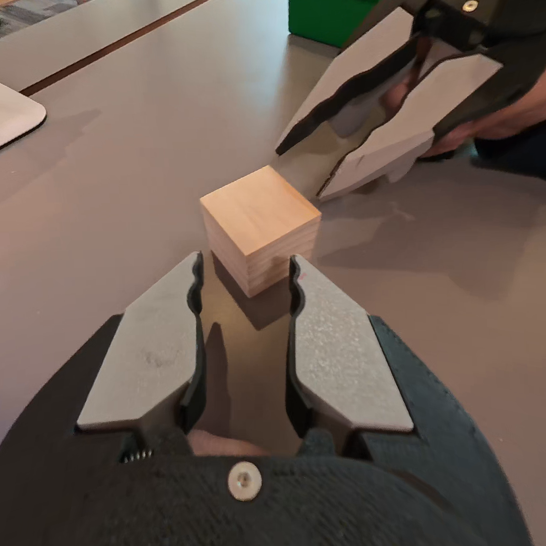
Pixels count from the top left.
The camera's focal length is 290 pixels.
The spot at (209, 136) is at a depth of 28.0 cm.
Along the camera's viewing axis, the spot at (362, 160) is 16.7 cm out.
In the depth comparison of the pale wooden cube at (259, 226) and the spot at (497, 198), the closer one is the pale wooden cube at (259, 226).
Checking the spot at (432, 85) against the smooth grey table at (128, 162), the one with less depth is the spot at (432, 85).
